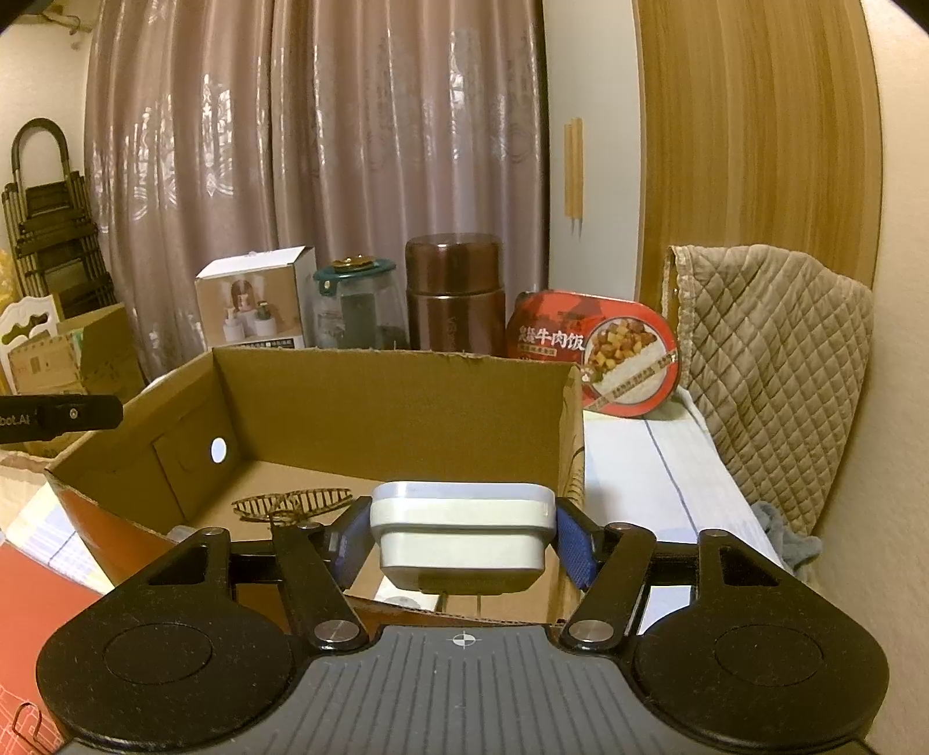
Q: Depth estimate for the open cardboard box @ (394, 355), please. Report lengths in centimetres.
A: roughly 32.3 centimetres
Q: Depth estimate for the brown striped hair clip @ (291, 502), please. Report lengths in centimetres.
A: roughly 35.8 centimetres
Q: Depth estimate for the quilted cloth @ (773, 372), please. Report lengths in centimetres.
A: roughly 51.6 centimetres
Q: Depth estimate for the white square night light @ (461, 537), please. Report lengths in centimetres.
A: roughly 11.4 centimetres
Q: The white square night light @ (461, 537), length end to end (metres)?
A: roughly 0.050 metres
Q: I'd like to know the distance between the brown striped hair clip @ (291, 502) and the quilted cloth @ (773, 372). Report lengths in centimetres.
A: roughly 63.8 centimetres
